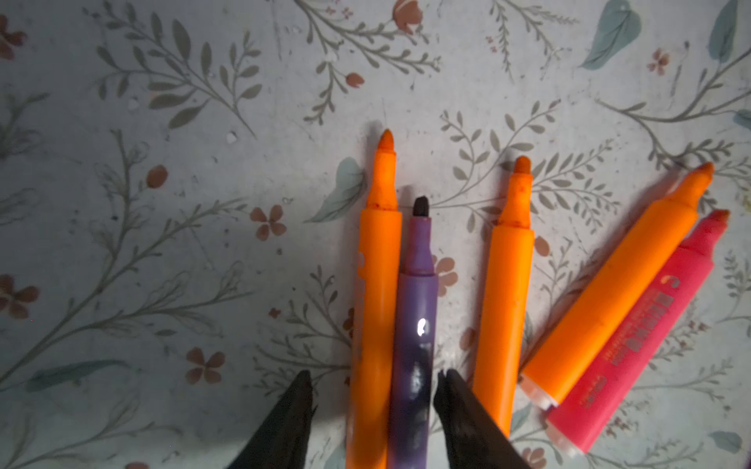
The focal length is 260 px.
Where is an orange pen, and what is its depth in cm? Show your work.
Location: (379, 217)
Endpoints: (355, 298), (396, 301)
Size in pixels = √((396 - 355)² + (301 - 298)²) = 41 px
Actual size ≈ 1.4 cm
Depth = focal length · actual size / size in pixels = 260 · 1.4 / 41 = 8.9 cm
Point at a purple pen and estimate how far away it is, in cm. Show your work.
Location: (410, 375)
Endpoints: (395, 332), (434, 334)
Size in pixels = √((434 - 395)² + (334 - 332)²) = 39 px
Actual size ≈ 1.4 cm
Depth = focal length · actual size / size in pixels = 260 · 1.4 / 39 = 9.3 cm
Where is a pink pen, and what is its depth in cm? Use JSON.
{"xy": [577, 421], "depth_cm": 11.0}
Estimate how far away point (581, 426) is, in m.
0.11
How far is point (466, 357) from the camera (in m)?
0.11
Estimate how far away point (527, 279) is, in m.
0.10
